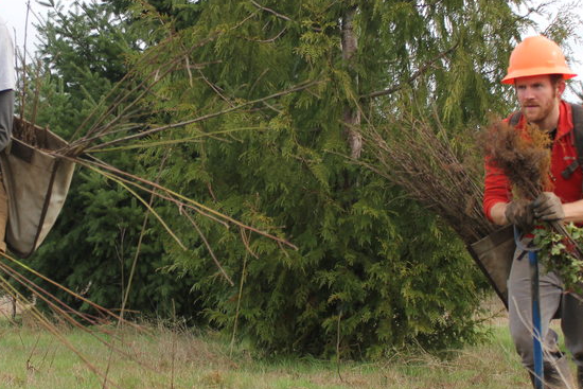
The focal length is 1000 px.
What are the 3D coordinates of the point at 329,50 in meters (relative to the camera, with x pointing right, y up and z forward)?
(0.31, 1.19, 8.29)

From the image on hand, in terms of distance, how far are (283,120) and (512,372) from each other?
8.56 ft

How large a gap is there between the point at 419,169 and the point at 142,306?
6.52 m

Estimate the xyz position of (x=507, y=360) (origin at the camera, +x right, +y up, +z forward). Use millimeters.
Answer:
(1761, -1367, 8580)

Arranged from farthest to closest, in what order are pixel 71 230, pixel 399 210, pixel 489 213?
pixel 71 230
pixel 399 210
pixel 489 213

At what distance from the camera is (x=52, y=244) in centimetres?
1168

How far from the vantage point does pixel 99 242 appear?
11569 mm

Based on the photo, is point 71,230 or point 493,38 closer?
point 493,38

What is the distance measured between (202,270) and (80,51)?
4361 millimetres

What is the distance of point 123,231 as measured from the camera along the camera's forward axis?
10800mm

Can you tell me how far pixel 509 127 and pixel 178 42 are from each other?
2390 mm

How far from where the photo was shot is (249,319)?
9.01 m

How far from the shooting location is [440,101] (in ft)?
27.9

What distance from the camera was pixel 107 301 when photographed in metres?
12.0

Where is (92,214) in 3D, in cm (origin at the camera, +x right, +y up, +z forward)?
(-231, -24, 1153)

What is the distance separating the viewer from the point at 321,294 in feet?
28.8

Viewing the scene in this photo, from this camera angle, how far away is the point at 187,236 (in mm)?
9207

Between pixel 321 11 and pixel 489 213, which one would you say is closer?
pixel 489 213

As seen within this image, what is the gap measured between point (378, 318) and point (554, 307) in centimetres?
357

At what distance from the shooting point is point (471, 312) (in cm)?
901

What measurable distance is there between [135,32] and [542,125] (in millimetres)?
5842

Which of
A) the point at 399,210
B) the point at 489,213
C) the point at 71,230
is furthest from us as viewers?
the point at 71,230

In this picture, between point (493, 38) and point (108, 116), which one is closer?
point (108, 116)
